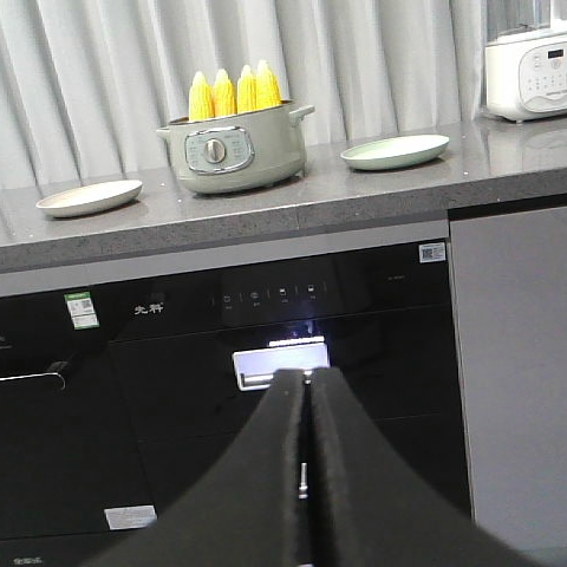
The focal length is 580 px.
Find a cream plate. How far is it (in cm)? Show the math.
Position in the image: (86, 203)
Opposite edges: (41, 209), (139, 189)
Span in pixels = √((139 - 41)² + (209 - 189)²) = 100 px
Real span ≈ 17.7 cm
Distance from the camera = focal length · real span / span in pixels = 580 · 17.7 / 100 = 102.7 cm
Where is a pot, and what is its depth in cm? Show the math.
Position in the image: (246, 150)
Opposite edges: (172, 160), (302, 138)
Span in pixels = √((302 - 172)² + (160 - 138)²) = 132 px
Real span ≈ 23.7 cm
Distance from the camera = focal length · real span / span in pixels = 580 · 23.7 / 132 = 104.1 cm
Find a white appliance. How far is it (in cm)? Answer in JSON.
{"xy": [540, 67], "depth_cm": 119.2}
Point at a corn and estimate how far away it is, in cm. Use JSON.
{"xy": [199, 100], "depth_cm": 110.7}
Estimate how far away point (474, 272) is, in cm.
91.7
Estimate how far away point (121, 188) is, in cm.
119.9
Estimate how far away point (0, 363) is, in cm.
103.8
